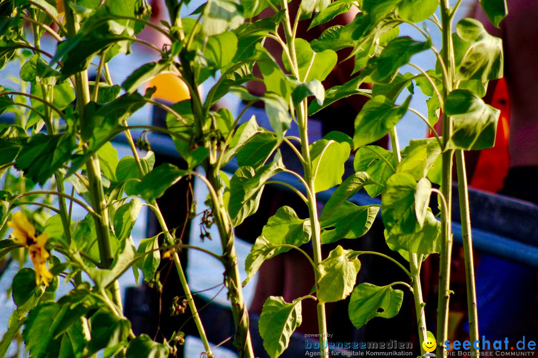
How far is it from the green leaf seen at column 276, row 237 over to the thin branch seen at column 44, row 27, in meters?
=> A string stretched from the green leaf seen at column 276, row 237 to the thin branch seen at column 44, row 27 would measure 0.577m.
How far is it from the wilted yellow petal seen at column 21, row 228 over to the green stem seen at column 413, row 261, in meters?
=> A string stretched from the wilted yellow petal seen at column 21, row 228 to the green stem seen at column 413, row 261 would measure 0.759m.
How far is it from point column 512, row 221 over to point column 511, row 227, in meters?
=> A string stretched from point column 512, row 221 to point column 511, row 227 would measure 0.019m.
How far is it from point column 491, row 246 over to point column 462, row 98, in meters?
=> A string stretched from point column 491, row 246 to point column 462, row 98 would measure 1.024m.
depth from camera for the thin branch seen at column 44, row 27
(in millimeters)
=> Seen from the camera, the thin branch seen at column 44, row 27 lies at a depth of 1520mm.
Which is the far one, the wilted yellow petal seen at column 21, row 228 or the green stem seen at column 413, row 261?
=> Measured from the camera, the farther of the wilted yellow petal seen at column 21, row 228 and the green stem seen at column 413, row 261 is the green stem.
